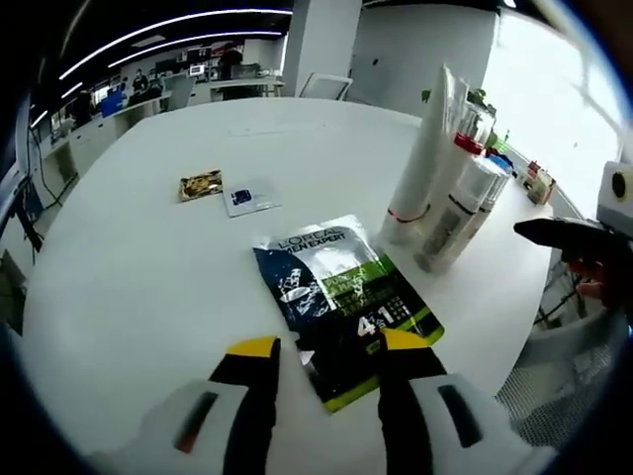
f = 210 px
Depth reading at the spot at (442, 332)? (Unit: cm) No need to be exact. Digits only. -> 15
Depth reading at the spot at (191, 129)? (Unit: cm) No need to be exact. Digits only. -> 43
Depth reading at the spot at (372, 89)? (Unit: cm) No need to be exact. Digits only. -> 260
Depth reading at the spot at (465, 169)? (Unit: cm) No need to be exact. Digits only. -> 13
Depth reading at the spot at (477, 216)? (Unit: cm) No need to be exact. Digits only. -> 15
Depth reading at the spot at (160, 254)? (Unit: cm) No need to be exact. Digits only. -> 16
